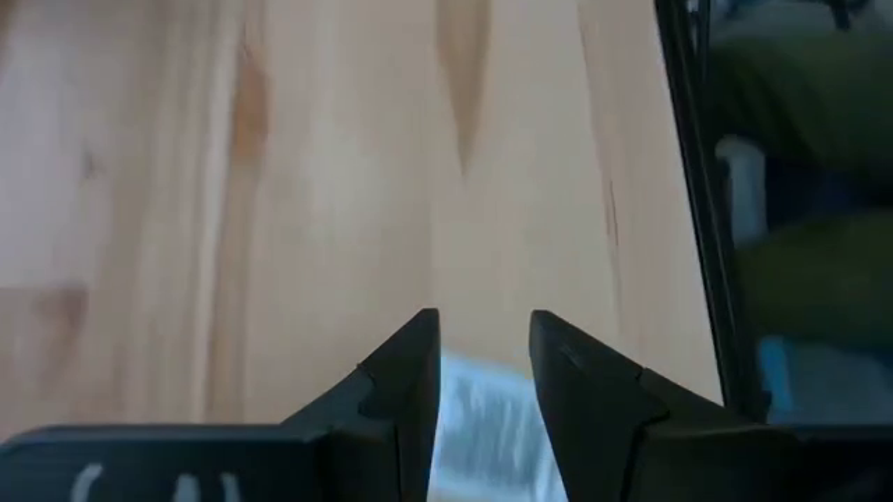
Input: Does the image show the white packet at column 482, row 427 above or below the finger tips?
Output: below
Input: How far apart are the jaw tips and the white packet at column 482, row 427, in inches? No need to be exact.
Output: 3
